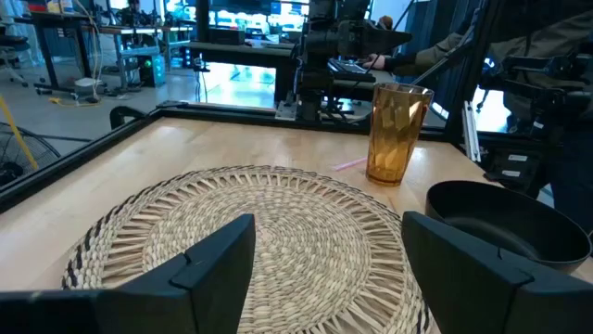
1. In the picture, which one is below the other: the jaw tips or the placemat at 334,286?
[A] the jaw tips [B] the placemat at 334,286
[B] the placemat at 334,286
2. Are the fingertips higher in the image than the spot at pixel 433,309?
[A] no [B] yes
[B] yes
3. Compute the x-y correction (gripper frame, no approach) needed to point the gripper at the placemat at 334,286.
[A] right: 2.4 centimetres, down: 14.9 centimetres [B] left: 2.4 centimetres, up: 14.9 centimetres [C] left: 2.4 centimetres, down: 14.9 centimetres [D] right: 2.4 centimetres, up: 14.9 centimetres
[A] right: 2.4 centimetres, down: 14.9 centimetres
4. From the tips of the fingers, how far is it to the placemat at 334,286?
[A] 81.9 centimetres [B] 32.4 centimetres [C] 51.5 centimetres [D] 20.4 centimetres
[D] 20.4 centimetres
